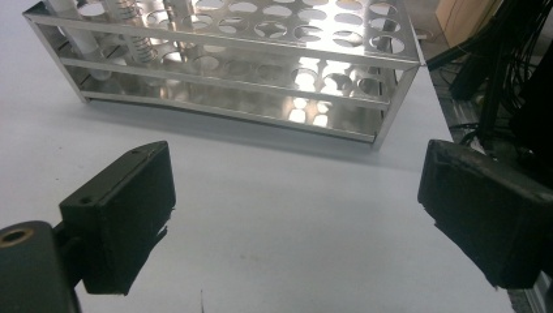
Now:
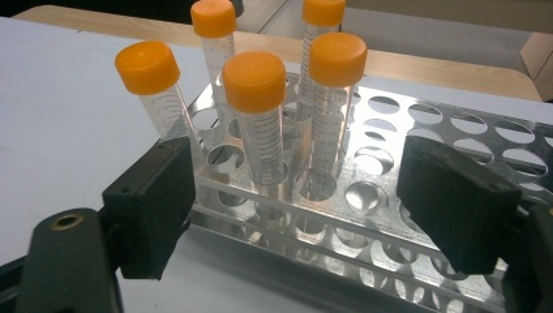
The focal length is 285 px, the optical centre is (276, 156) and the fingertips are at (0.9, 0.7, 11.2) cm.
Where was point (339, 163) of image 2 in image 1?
[191, 8]
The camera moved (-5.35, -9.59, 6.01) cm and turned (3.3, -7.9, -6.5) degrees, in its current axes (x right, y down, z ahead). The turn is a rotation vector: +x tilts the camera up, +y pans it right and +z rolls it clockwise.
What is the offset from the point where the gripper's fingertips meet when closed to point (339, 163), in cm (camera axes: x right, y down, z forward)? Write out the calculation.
In image 1: (191, 8)
Lens distortion: small
With the camera's turn undone = (191, 8) rotated by (-3.3, 7.9, 6.5) degrees = (249, 26)
Disparity in y = 26 - 163 = -137 px
Pixels from centre = 26 - 156 = -130 px
Depth = (focal length * move down - pixels from centre * move ahead) / disparity = (285 * (-9.59) - (-130) * 6.01) / (-137) = (-2733.15 - (-781.3)) / (-137) = -1951.85 / (-137) = 14.2 cm
Right of the camera = (x - centre x) * depth / focal length = (339 - 276) * 14.2 / 285 = 3.1 cm
Down from the camera = (y - centre y) * depth / focal length = (163 - 156) * 14.2 / 285 = 0.3 cm
From the fingertips = (right, down, depth) - fingertips = (3.1, 0.3, 14.2) - (0.9, 0.7, 11.2) = (2.2, -0.4, 3.0) cm
Would the fingertips close on that exact spot? no
